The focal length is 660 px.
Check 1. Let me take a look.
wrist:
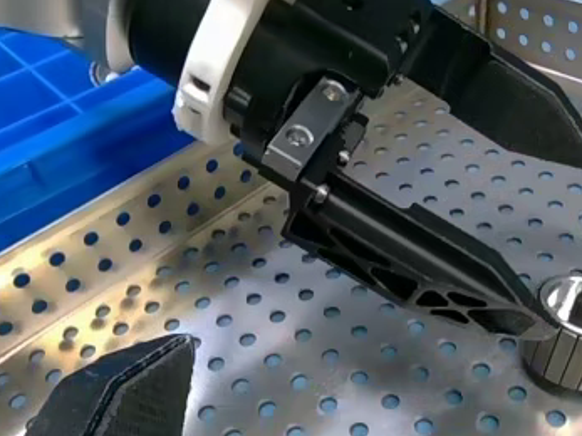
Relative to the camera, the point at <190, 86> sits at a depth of 18.0 cm.
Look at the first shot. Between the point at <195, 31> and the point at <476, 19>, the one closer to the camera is the point at <195, 31>.
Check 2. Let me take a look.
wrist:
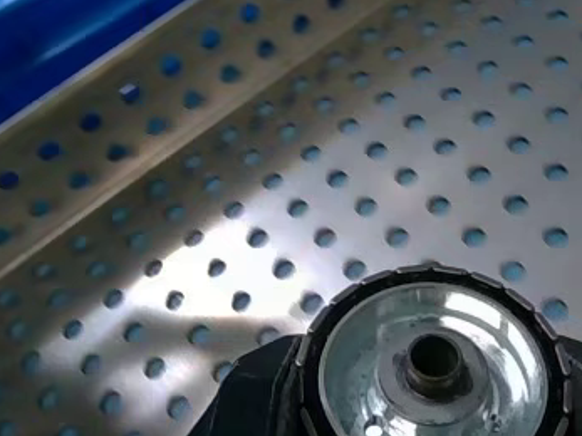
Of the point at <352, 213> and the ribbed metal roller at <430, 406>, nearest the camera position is the ribbed metal roller at <430, 406>.
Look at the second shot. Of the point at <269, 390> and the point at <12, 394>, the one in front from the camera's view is the point at <269, 390>.
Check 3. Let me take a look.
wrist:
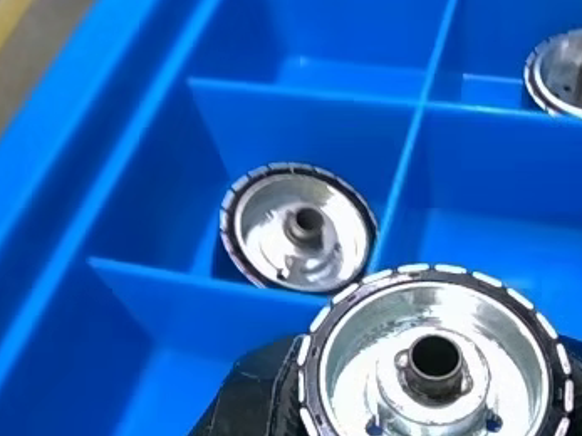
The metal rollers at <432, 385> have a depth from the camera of 7.6 cm.
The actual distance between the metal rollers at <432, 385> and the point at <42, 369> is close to 7.3 cm.
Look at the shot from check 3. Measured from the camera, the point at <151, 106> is 14.6 cm away.
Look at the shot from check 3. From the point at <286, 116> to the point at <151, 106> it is 2.8 cm.
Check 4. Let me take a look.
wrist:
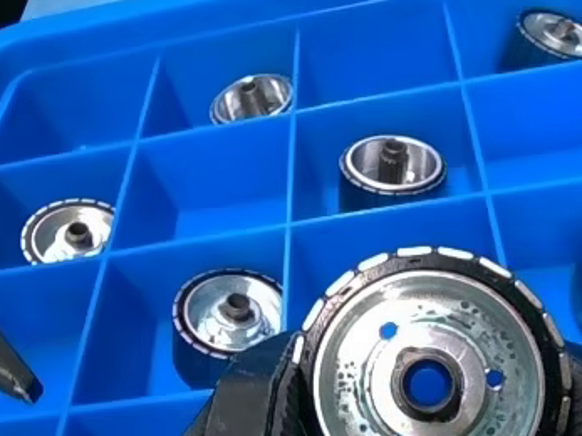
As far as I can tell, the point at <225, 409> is 7.7 cm from the camera.
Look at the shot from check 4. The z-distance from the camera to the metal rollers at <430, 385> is 9.3 cm.
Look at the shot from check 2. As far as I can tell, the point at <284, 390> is 7.9 cm from the camera.
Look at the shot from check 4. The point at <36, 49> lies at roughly 24.4 cm from the camera.
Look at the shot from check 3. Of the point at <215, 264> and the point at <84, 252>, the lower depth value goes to the point at <84, 252>.
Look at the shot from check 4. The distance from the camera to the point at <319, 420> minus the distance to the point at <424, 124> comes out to -11.3 cm.
